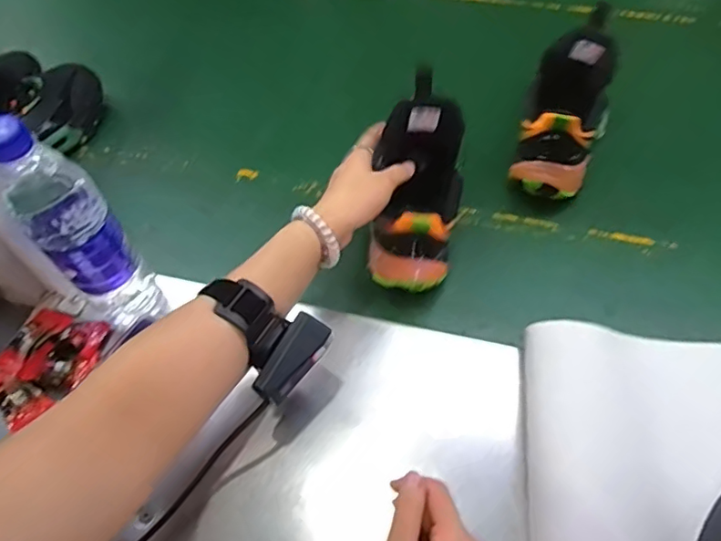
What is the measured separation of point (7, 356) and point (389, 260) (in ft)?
1.194

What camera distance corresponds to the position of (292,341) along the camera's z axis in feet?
1.399

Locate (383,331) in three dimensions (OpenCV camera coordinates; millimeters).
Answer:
(21, 56, 517)

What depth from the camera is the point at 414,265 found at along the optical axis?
0.534m

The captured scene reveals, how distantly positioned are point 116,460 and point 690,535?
382 millimetres

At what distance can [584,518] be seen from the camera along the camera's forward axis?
15.69 inches

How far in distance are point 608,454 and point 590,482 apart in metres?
0.025

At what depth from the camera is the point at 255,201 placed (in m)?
0.660

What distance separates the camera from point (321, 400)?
0.491 meters

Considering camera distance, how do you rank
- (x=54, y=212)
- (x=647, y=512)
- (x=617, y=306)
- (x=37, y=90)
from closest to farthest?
(x=647, y=512) < (x=54, y=212) < (x=617, y=306) < (x=37, y=90)

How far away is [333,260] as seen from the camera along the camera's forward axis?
476 mm

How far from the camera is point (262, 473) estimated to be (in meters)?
0.466

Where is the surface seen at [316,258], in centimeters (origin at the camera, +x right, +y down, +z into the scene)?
(-3.6, -1.0, 46.4)

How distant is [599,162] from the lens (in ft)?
2.157

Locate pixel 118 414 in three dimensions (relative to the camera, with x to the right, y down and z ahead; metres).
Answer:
(-0.145, 0.086, 0.335)

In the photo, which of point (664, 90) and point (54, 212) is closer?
point (54, 212)

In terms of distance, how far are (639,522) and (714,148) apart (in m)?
0.493

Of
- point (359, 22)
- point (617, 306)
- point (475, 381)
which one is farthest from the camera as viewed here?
point (359, 22)

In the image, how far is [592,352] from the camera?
18.07 inches

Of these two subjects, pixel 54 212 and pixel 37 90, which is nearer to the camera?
pixel 54 212

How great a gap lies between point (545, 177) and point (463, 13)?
1.785 feet

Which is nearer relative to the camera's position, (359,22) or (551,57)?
(551,57)

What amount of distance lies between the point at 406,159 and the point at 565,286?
0.213 m
